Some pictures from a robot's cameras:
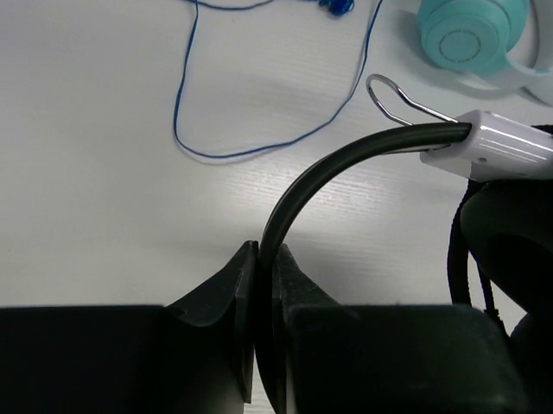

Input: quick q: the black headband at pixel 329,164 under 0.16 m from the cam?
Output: Yes
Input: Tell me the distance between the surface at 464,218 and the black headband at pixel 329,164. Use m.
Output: 0.078 m
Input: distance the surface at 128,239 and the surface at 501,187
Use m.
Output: 0.226 m
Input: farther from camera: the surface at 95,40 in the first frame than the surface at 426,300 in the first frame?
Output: No
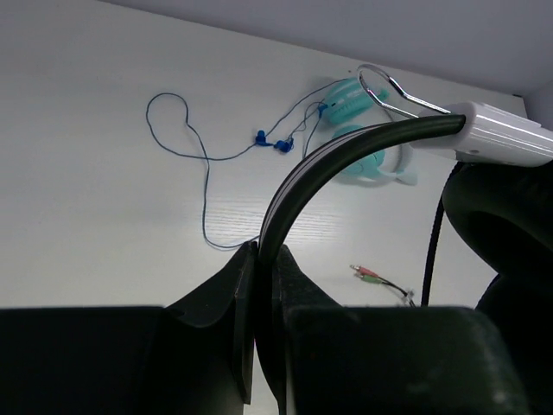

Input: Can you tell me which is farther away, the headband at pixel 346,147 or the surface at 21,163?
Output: The surface at 21,163
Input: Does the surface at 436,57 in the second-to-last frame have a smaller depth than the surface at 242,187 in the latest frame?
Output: Yes
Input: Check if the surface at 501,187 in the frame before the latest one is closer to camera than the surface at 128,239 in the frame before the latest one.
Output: Yes
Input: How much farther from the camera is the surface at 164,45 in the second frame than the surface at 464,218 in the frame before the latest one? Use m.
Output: 0.363 m
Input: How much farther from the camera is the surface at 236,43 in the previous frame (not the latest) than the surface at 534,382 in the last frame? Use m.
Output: 0.132 m
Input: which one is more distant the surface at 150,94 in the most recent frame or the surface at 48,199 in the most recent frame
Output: The surface at 150,94 in the most recent frame
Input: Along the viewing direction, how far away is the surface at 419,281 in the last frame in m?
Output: 0.569 m
